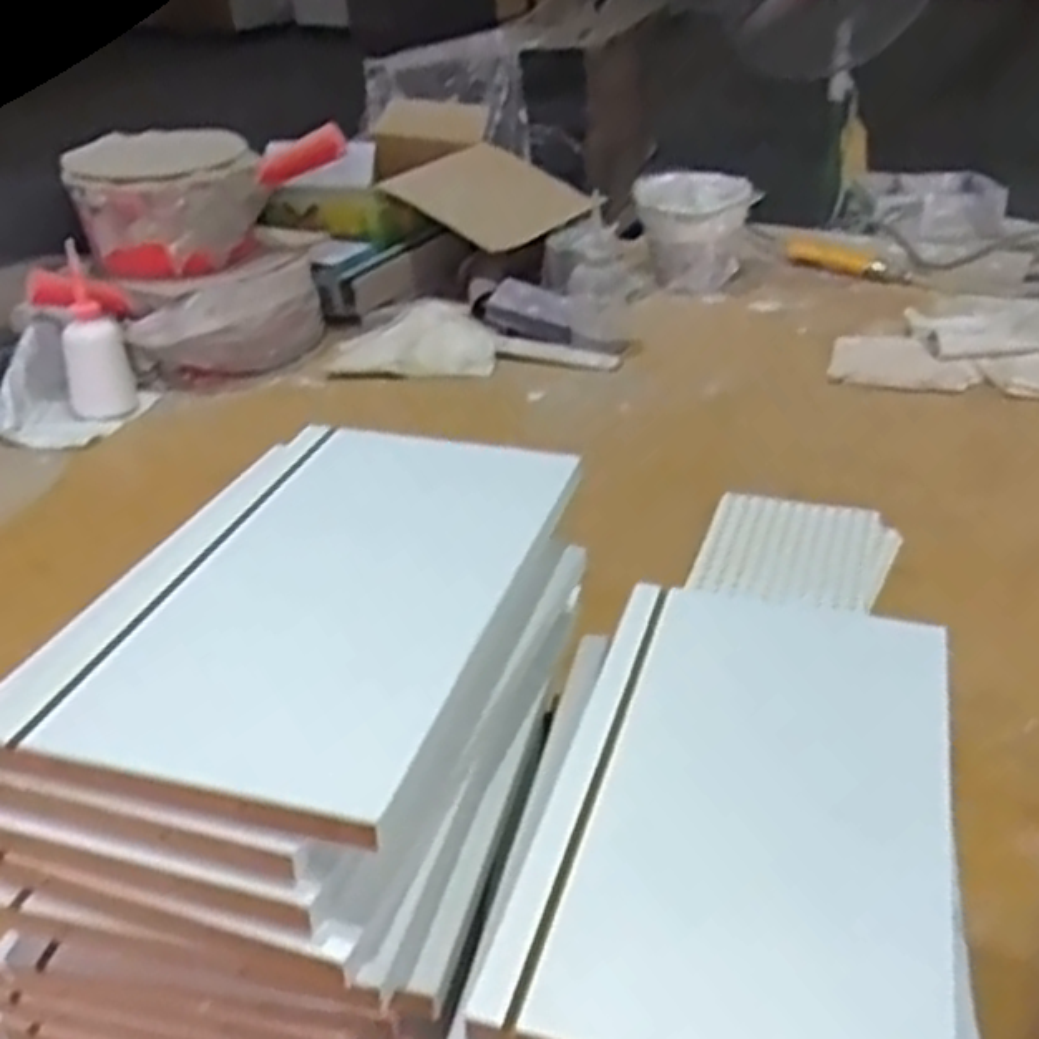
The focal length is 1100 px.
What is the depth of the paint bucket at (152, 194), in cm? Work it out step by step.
Edge pixels: (67, 192), (270, 192)
Actual span ~ 22.6 cm
Span in pixels = 270 - 67 = 203 px
Distance from the camera = focal length * actual span / span in pixels = 1100 * 22.6 / 203 = 122.5 cm
